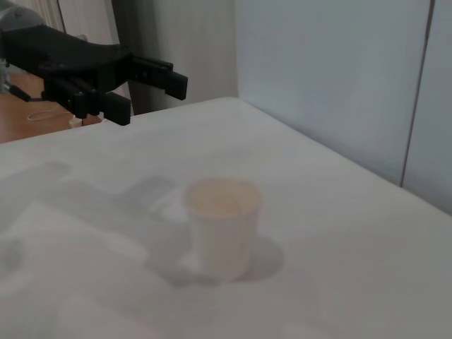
The breadth of the cup is about 6 cm.
The camera is separated from the cup by 42 cm.
Measured along its longest side, the cup is about 10 cm.
